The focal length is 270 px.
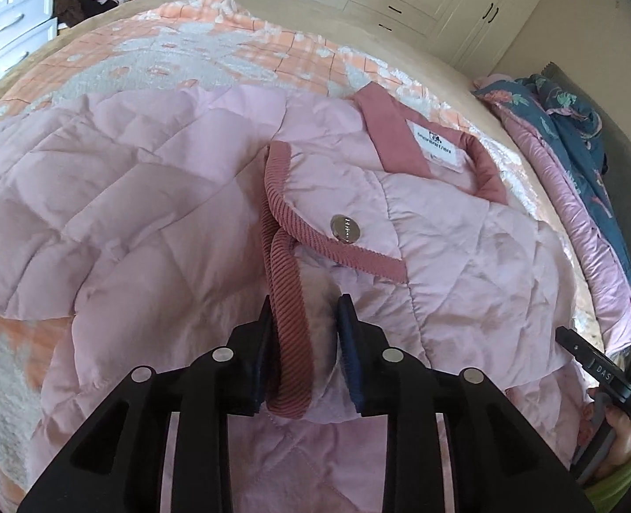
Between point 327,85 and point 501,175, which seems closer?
point 327,85

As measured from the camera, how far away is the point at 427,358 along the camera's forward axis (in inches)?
4.50

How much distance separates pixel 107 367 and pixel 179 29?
1.518 ft

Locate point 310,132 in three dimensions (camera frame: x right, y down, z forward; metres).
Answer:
(-0.004, -0.098, 0.199)

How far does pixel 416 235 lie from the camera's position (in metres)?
0.148

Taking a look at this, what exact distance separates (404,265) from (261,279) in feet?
0.234

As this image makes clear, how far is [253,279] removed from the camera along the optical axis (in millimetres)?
124

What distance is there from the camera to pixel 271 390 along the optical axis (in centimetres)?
8.6

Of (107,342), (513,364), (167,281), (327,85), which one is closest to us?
(107,342)

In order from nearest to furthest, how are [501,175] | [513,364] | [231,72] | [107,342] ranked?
[107,342] < [513,364] < [231,72] < [501,175]

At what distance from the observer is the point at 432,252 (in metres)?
0.146

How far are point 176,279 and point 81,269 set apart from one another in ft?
0.153

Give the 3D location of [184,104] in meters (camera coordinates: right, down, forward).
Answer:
(-0.095, -0.108, 0.156)

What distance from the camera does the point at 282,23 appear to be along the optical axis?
456 mm

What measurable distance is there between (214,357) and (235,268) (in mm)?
55

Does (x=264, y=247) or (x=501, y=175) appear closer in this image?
(x=264, y=247)

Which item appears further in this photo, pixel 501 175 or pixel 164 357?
pixel 501 175

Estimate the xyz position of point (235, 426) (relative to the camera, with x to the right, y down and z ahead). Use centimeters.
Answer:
(-3.1, 6.9, 9.0)

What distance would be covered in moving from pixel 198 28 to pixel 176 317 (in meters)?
0.461

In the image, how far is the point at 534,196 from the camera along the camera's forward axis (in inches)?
19.31

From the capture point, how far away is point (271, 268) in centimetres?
11.0

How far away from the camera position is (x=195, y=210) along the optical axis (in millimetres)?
125

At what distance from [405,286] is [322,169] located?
7.6cm
